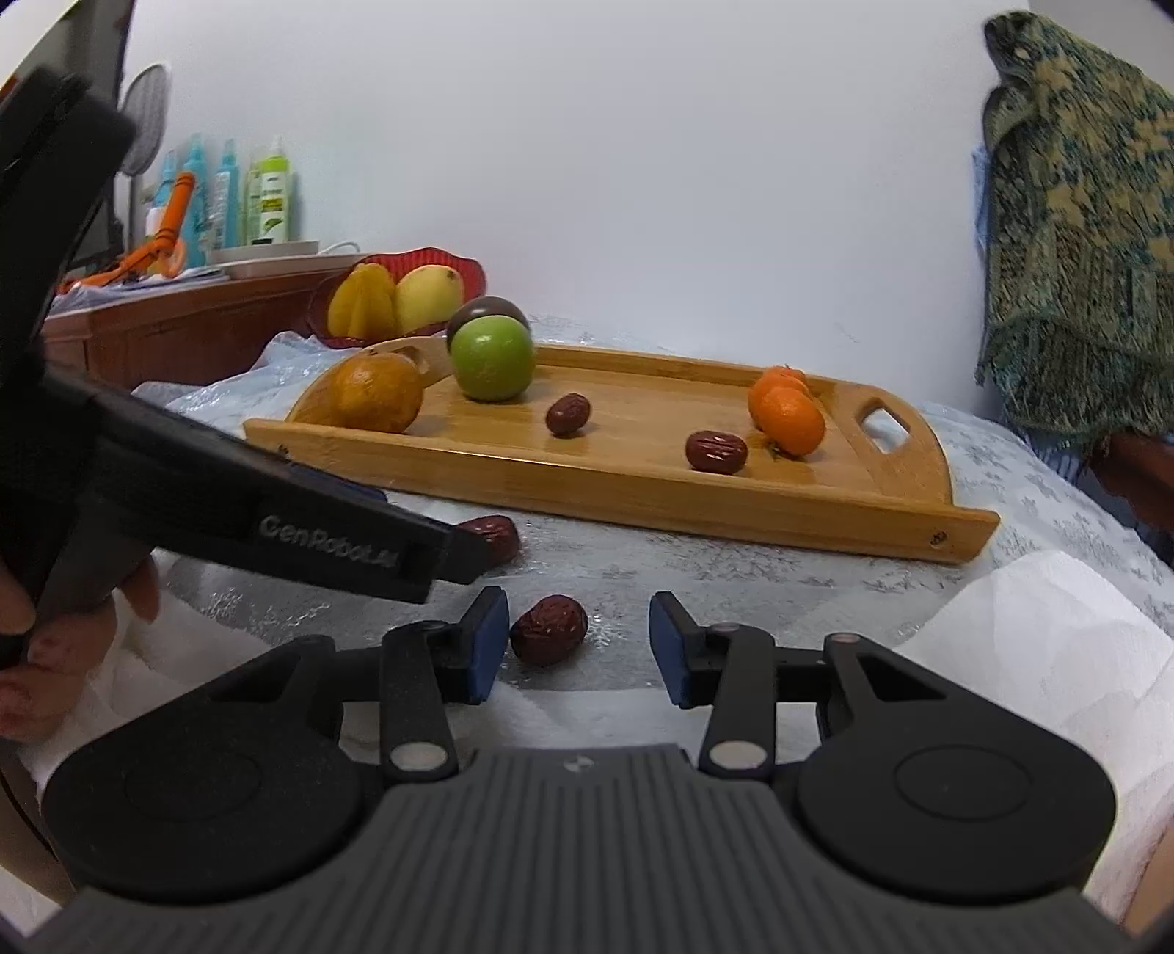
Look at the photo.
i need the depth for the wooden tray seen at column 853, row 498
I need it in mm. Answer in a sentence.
From the viewpoint of this photo, the wooden tray seen at column 853, row 498 is 207 millimeters away.
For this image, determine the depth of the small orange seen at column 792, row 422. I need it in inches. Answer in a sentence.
The range from the camera to the small orange seen at column 792, row 422 is 11.2 inches.
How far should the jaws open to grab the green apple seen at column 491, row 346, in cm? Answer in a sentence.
To fit around the green apple seen at column 491, row 346, the fingers should spread 5.7 centimeters.
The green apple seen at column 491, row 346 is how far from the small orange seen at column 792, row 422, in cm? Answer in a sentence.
The distance separating the small orange seen at column 792, row 422 and the green apple seen at column 491, row 346 is roughly 19.3 centimeters.
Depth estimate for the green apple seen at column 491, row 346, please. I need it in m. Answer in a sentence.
The distance from the camera to the green apple seen at column 491, row 346 is 0.345 meters.
